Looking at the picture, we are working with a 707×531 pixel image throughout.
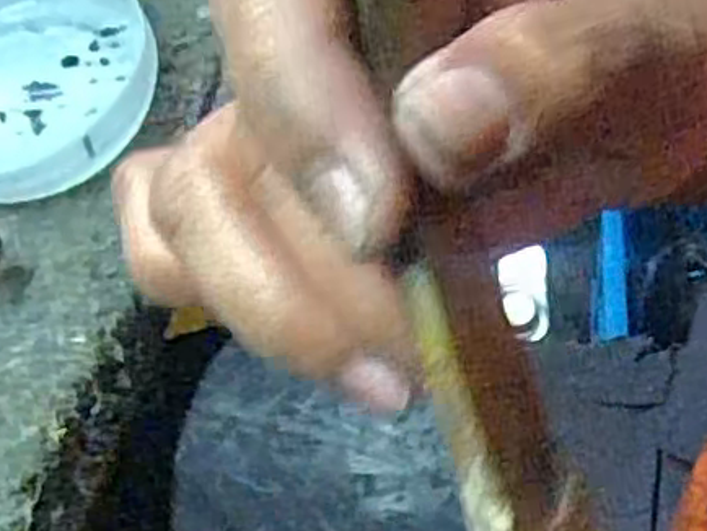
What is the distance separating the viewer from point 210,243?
0.16 metres

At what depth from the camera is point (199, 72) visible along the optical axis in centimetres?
58.4

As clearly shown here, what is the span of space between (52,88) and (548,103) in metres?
0.47

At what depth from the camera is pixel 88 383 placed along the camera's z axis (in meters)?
0.48

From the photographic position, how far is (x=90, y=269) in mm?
513

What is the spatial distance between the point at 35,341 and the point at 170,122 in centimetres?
14.2

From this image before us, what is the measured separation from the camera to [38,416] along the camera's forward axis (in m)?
0.47

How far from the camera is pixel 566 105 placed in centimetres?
13.7

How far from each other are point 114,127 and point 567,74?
41.4cm

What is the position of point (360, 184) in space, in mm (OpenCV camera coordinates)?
(1, -10, 124)

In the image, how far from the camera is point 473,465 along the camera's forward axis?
129 millimetres

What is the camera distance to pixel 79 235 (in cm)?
52.4

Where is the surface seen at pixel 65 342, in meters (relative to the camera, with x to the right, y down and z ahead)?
(-0.135, 0.037, 0.494)

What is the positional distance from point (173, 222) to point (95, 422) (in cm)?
34.9

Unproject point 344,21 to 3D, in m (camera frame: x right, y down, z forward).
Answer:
(-0.001, -0.031, 0.132)

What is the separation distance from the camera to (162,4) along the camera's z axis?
1.992ft
